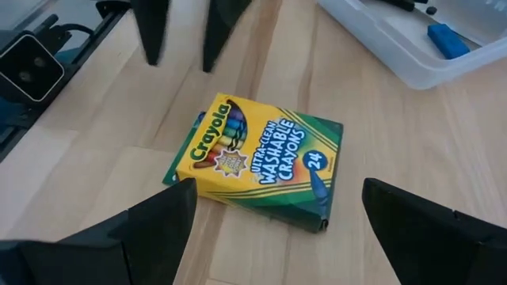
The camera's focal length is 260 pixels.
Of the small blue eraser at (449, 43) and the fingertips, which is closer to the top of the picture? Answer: The small blue eraser at (449, 43) is closer to the top edge than the fingertips.
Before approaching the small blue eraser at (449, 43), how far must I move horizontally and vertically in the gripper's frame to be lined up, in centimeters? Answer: Move the gripper 17.9 centimeters to the right and 6.0 centimeters up.
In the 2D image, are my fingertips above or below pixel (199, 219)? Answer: In the 2D image, the fingertips are above pixel (199, 219).
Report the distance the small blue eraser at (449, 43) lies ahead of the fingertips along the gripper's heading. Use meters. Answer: About 0.170 meters.
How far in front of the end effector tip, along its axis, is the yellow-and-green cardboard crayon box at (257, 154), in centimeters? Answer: 6.0 centimeters from the fingertips.
